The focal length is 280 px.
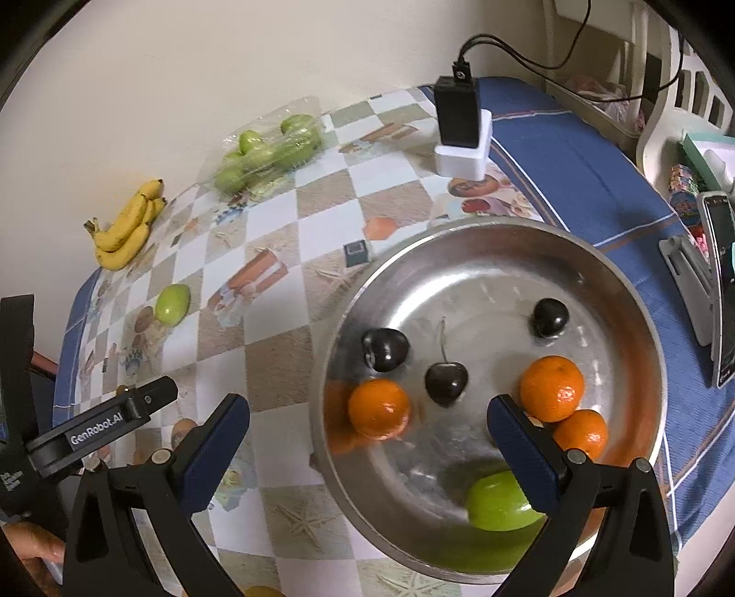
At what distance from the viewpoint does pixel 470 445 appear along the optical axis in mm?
155

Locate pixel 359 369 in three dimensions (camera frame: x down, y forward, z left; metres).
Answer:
(0.036, 0.185, 0.005)

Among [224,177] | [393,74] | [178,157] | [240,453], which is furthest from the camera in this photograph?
[178,157]

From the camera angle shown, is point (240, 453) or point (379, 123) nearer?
point (240, 453)

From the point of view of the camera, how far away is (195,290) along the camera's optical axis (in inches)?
11.33

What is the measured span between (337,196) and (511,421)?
0.873ft

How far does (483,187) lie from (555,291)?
0.124 m

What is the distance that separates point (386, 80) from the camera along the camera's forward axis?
346 millimetres

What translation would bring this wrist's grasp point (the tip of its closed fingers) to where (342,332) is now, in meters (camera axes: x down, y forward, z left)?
(-0.026, 0.050, 0.016)

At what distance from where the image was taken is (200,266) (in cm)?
30.3

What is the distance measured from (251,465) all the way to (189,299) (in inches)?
7.89

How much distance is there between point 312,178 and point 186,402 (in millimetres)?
286

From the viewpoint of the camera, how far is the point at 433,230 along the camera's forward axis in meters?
0.187

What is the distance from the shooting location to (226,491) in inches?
7.17

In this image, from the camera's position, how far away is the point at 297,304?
235 millimetres

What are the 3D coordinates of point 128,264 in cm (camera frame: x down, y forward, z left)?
(-10.0, 40.2, 46.7)

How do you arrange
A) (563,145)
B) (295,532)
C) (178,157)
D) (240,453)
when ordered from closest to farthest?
(295,532), (240,453), (563,145), (178,157)

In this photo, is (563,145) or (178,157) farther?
(178,157)

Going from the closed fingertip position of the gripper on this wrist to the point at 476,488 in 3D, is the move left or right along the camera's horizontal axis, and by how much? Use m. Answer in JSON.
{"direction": "right", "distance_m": 0.059}

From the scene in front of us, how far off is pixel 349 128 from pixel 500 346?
13.97 inches

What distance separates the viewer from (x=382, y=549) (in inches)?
4.51

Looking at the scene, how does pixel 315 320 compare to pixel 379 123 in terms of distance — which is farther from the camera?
pixel 379 123

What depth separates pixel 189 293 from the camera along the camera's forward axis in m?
0.282

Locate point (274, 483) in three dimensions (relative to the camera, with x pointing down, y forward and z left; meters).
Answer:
(0.127, 0.177, 0.069)

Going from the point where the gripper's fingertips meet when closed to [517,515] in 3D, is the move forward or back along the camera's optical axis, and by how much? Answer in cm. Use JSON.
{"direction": "back", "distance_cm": 2.5}

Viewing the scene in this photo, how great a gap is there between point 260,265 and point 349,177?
0.138 meters

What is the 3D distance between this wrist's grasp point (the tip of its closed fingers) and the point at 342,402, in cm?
4.8
